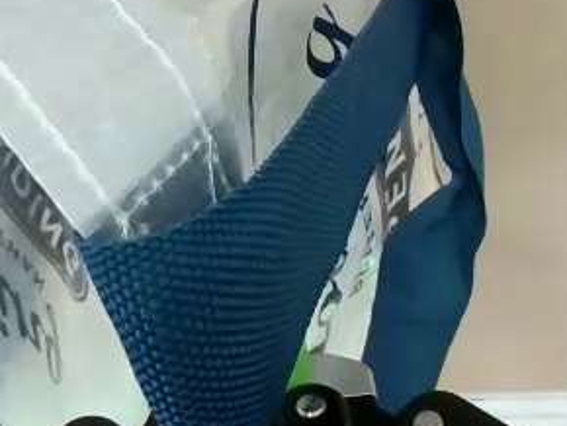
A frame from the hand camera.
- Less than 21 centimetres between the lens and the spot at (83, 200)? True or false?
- True
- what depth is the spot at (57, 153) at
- The distance between the lens and the spot at (57, 153) is 8.4 centimetres.
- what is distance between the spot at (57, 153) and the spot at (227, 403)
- The real-world distance between the spot at (57, 153) and the spot at (227, 403) is approximately 4.0 centimetres.
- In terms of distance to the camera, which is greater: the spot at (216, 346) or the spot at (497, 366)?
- Of the two, the spot at (216, 346) and the spot at (497, 366), the farther is the spot at (497, 366).
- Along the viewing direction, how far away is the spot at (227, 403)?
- Relative to the camera, the spot at (227, 403) sits at a depth of 9.3 centimetres.
